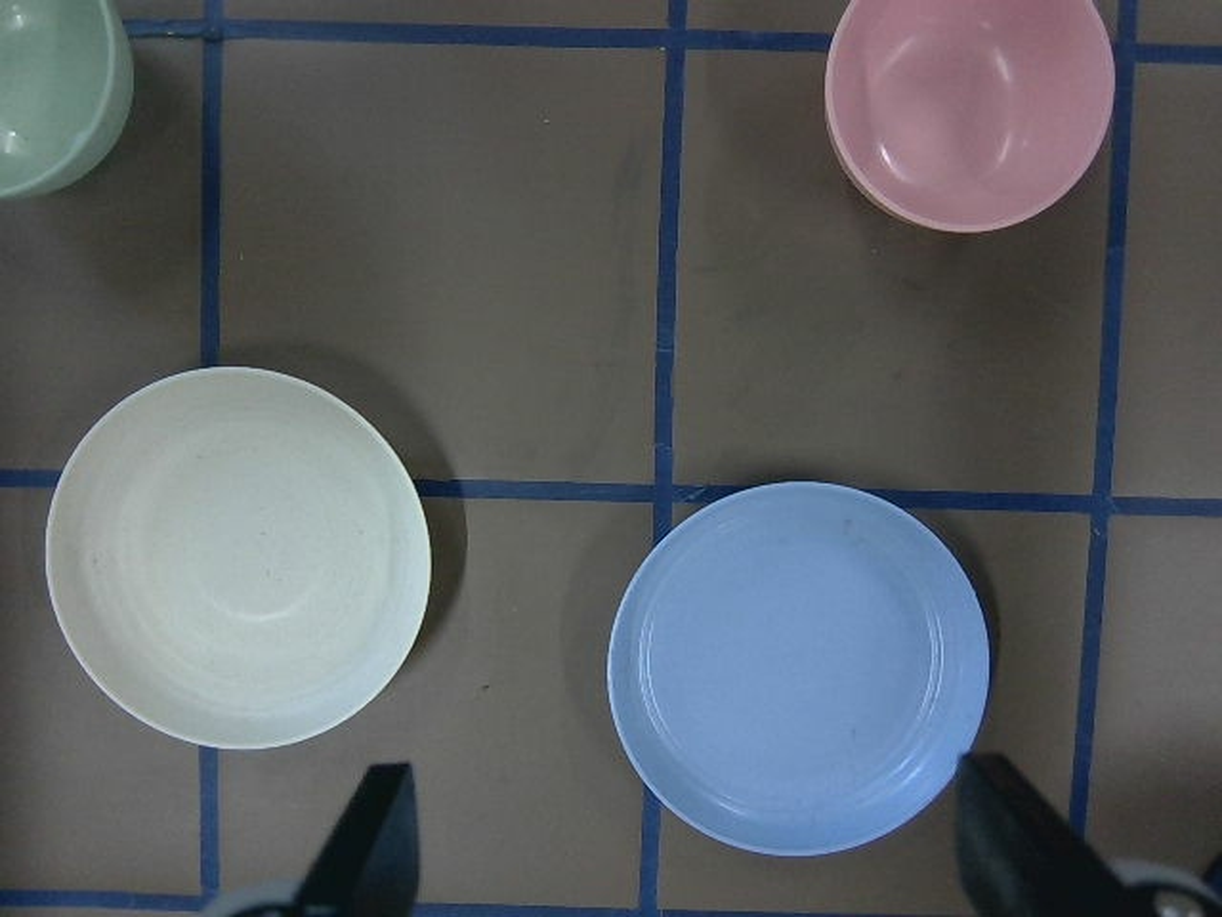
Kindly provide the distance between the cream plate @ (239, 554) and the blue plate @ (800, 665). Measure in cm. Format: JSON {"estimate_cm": 31.4}
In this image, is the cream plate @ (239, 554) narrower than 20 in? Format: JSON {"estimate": true}
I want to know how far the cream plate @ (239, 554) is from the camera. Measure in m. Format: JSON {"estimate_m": 0.482}
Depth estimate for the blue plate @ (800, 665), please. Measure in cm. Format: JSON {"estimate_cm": 48.9}
